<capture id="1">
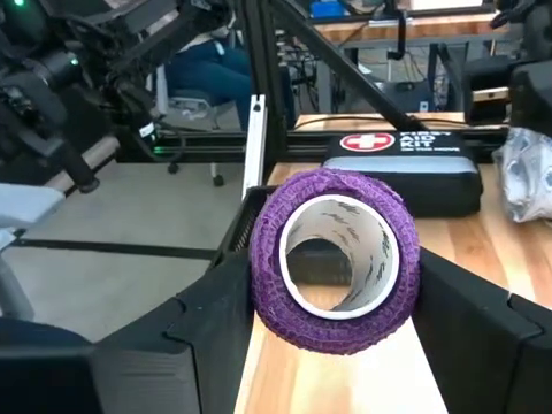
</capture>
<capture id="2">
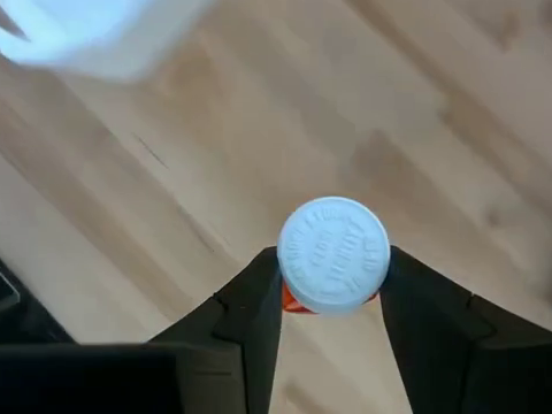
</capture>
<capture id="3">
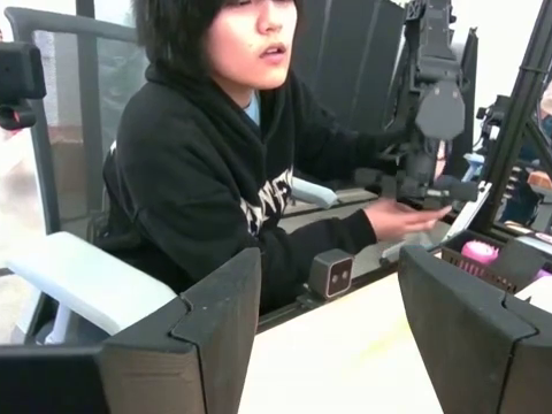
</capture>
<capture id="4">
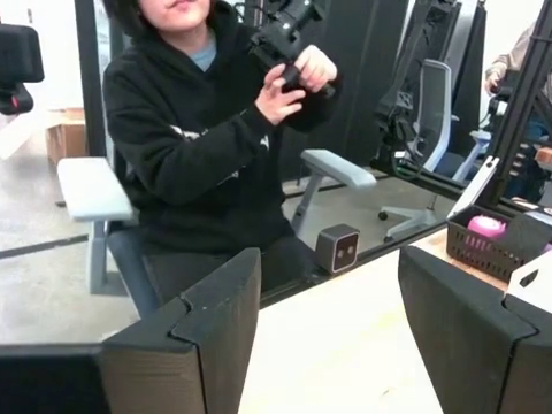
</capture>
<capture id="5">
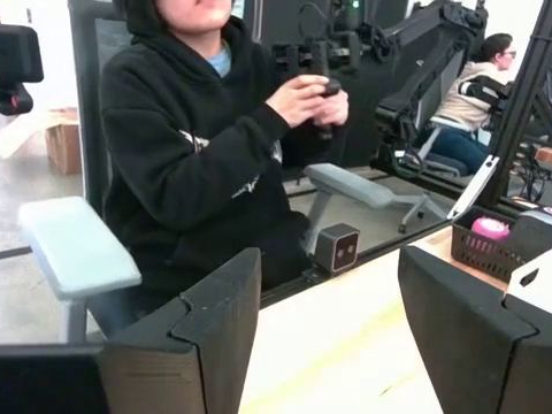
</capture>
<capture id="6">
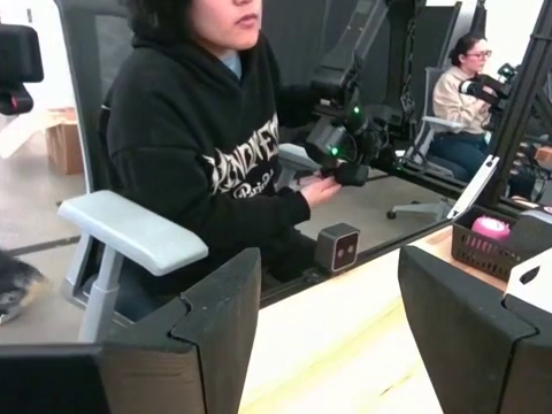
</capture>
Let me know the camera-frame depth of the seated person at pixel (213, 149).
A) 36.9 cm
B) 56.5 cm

B

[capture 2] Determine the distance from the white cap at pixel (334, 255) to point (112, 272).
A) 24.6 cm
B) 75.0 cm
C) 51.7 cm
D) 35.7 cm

A

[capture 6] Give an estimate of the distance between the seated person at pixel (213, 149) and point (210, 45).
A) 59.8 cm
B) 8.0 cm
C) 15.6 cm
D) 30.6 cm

C

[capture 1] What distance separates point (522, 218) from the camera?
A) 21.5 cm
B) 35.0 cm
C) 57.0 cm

B

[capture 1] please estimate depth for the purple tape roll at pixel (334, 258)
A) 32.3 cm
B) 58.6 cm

A

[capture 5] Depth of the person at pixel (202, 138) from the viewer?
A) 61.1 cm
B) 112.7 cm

A

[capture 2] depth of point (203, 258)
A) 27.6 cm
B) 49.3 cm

A

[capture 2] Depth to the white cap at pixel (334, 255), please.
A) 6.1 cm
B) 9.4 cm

B

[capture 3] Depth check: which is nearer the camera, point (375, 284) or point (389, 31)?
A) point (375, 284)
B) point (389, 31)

A

